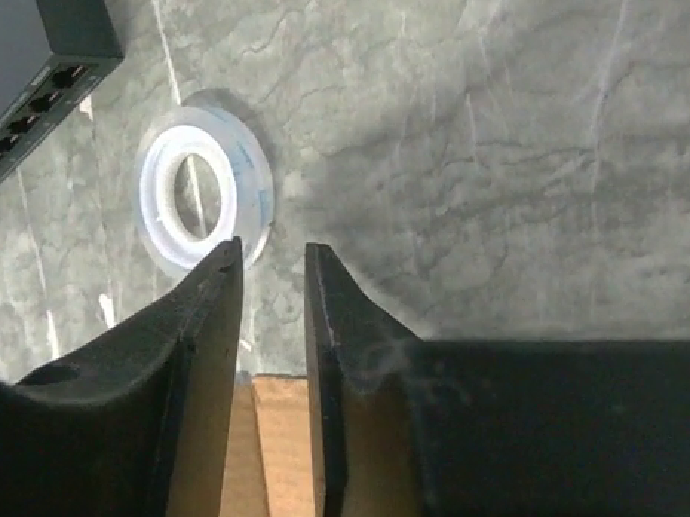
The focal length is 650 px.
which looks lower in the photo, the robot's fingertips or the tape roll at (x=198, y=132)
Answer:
the robot's fingertips
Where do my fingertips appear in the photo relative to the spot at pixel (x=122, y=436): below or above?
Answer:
above
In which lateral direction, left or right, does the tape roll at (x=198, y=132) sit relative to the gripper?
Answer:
left
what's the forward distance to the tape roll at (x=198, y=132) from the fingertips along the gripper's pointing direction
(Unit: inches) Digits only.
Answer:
1.6
